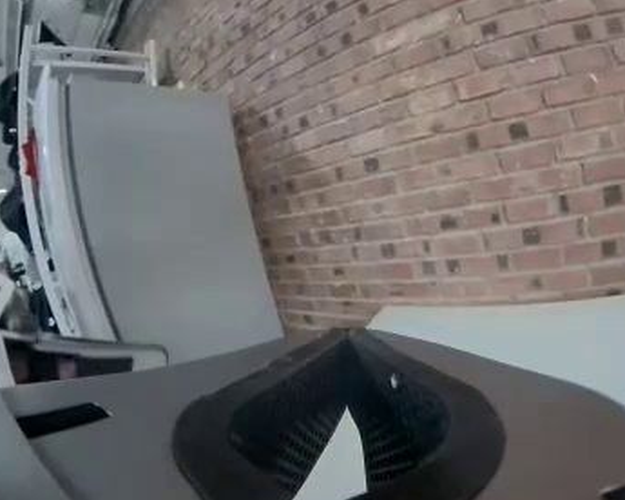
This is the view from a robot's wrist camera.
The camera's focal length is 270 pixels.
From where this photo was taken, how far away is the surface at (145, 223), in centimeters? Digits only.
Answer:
64.0
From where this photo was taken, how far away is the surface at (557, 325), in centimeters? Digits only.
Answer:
43.5
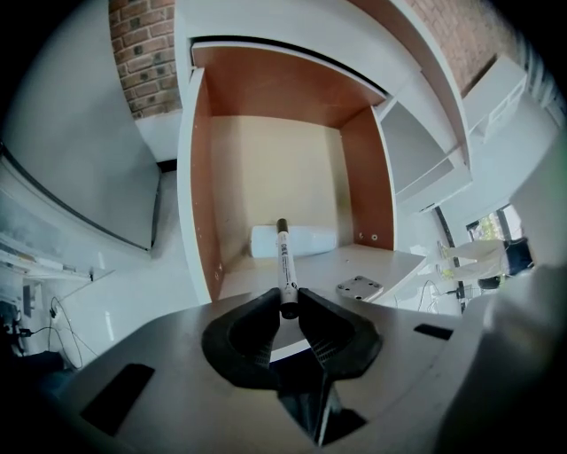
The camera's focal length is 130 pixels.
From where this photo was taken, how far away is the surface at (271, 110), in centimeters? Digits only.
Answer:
19.1
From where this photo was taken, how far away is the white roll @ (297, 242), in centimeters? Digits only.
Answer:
21.3
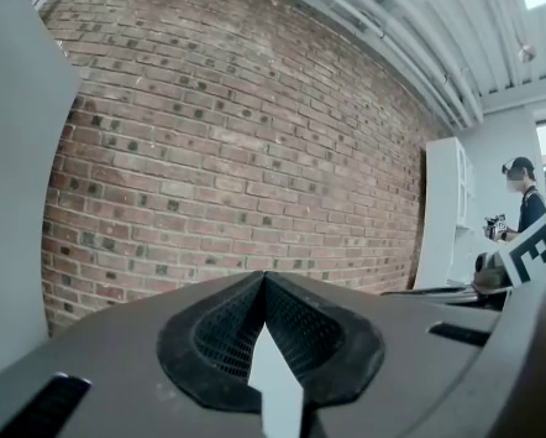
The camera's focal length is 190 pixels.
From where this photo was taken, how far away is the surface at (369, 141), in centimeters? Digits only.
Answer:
98.3
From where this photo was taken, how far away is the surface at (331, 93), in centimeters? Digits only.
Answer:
83.2
